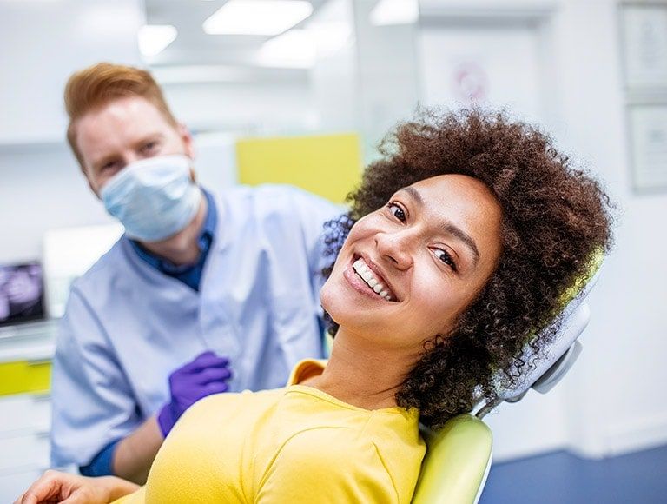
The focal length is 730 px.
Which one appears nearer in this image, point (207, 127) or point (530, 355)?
point (530, 355)

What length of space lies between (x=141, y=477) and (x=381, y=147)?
77 cm

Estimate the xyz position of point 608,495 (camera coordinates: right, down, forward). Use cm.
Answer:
(109, 97, 289)

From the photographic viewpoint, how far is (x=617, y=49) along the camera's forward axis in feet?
11.6

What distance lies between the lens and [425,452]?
108cm

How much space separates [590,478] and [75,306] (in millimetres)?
2485

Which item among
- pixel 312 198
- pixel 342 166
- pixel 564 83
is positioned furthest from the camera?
pixel 564 83

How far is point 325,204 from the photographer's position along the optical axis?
1720 mm

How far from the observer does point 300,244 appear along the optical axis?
1.60 metres

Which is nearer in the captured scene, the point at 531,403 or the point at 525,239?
the point at 525,239

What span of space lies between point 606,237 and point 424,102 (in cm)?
225

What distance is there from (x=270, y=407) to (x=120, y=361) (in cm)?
55

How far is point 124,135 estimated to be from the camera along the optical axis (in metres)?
1.50

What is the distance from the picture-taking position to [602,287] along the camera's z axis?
3482 mm

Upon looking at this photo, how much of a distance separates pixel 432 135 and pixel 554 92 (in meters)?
2.46

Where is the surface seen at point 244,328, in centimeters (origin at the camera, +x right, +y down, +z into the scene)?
(-19, 16, 155)

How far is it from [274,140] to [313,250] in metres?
1.31

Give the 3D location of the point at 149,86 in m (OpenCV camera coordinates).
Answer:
(-0.40, -0.36, 1.58)

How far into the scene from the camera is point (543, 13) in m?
3.46

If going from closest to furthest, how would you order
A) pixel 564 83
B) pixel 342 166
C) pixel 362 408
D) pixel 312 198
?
pixel 362 408 < pixel 312 198 < pixel 342 166 < pixel 564 83

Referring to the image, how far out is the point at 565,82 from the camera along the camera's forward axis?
3.42m

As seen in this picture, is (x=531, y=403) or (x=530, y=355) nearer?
(x=530, y=355)

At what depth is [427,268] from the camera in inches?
40.2
